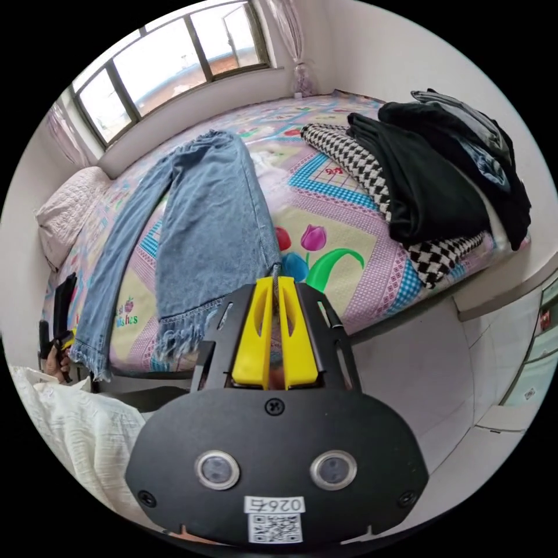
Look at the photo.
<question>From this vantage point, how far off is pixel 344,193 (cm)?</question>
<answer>About 27.0 centimetres from the camera.</answer>
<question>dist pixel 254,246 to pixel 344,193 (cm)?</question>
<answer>Around 19.9 centimetres.</answer>
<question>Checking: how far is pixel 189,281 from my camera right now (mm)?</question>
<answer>Roughly 241 millimetres from the viewpoint.</answer>
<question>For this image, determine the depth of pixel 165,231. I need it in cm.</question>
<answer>Estimated at 29.4 centimetres.</answer>
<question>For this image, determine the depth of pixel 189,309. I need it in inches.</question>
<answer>Around 8.8 inches.</answer>
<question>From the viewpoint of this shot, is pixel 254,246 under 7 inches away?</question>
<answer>no</answer>
